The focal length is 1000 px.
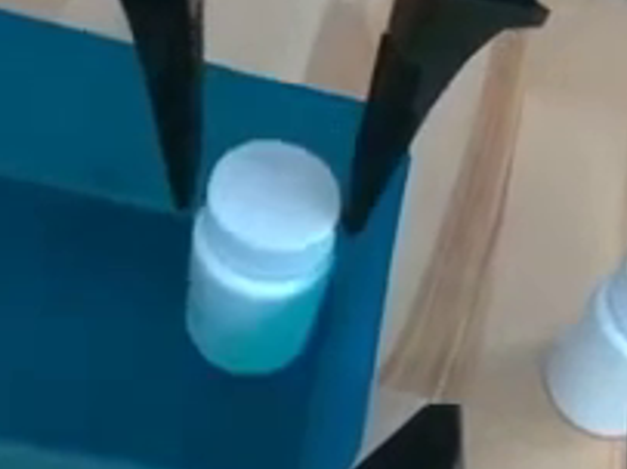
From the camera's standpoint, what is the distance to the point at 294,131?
30.5 cm

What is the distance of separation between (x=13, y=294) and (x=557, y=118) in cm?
21.6

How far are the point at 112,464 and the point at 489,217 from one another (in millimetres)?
186

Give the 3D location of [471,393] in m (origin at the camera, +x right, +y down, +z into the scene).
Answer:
(0.053, 0.053, 0.329)

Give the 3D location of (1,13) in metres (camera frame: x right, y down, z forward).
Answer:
(-0.085, -0.061, 0.301)

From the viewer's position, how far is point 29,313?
1.061 ft

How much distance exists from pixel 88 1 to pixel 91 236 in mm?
109

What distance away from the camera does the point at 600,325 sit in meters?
0.293

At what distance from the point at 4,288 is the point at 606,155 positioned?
229 millimetres

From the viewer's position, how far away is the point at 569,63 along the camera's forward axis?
424mm

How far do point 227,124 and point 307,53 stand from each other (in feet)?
0.351

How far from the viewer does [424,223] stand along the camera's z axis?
0.366m

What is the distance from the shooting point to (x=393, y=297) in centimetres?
34.6

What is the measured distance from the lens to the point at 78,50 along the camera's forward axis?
304mm

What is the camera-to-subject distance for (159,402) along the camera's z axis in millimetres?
311

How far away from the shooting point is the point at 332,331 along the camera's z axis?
0.307m

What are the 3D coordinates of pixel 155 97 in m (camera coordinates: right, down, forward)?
(-0.037, -0.033, 0.254)

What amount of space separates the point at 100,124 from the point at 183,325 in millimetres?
67
